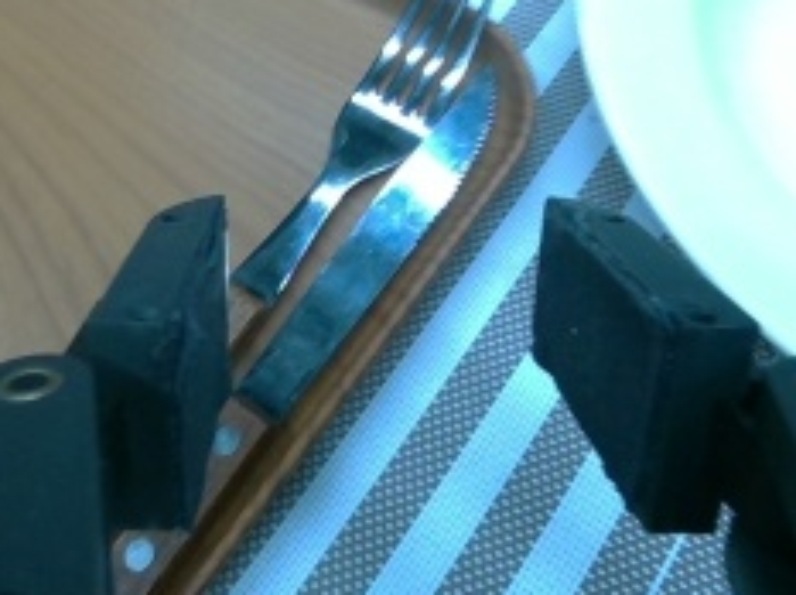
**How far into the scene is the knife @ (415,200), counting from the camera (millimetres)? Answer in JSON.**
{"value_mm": 184}

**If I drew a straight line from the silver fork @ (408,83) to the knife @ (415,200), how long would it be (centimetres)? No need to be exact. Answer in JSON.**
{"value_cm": 3}

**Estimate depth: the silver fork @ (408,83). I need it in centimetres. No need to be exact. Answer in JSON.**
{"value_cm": 20}

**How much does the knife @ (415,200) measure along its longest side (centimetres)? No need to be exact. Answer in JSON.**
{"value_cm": 10}

